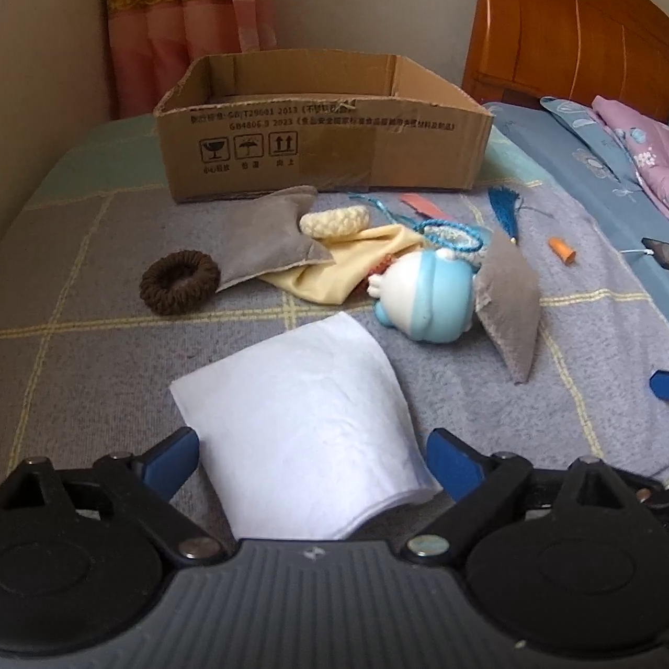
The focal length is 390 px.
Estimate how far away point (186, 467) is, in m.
0.129
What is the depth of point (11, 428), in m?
0.157
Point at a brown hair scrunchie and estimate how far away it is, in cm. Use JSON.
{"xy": [180, 280], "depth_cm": 21.9}
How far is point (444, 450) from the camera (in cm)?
12.5
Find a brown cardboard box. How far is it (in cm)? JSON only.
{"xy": [267, 120], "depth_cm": 23.3}
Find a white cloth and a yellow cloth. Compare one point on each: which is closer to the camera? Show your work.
White cloth: pixel (302, 422), depth ≈ 14.6 cm
Yellow cloth: pixel (325, 282), depth ≈ 20.9 cm
Comparison: 14.6 < 20.9
Closer: white cloth
